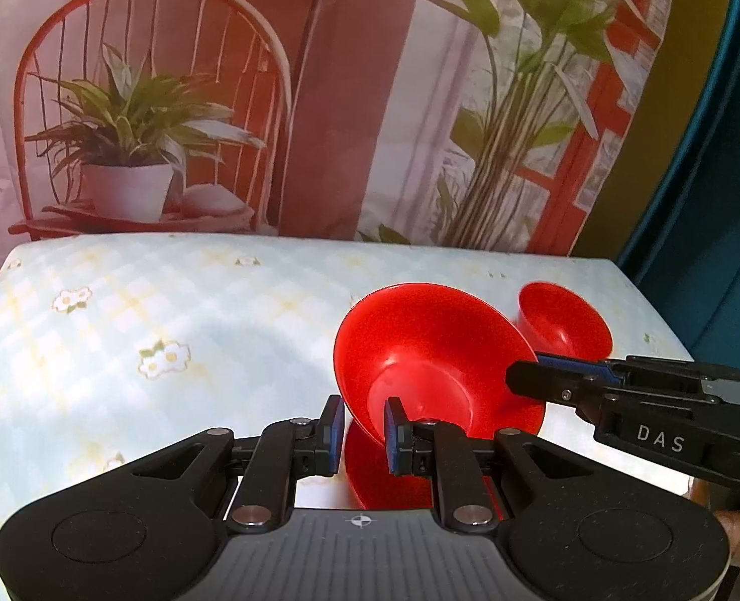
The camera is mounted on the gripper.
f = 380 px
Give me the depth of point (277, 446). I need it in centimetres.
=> Approx. 8.4 cm.
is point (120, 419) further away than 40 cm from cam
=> No.
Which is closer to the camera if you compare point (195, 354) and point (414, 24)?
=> Point (195, 354).
